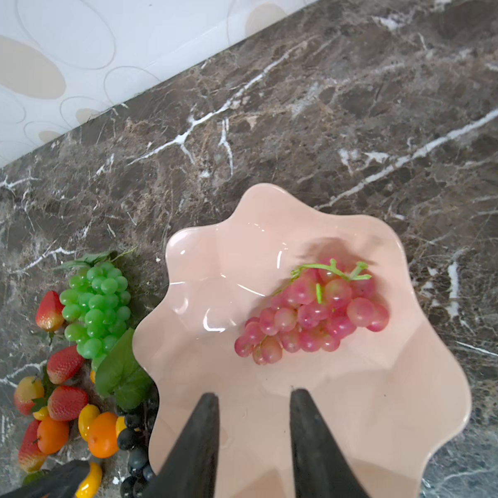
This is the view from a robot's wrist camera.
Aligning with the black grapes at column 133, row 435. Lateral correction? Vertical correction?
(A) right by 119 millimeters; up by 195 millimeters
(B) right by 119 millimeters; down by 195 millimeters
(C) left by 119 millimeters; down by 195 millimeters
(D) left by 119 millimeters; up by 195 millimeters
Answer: C
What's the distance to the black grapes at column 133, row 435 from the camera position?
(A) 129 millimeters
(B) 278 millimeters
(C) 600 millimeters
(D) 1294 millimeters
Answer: B
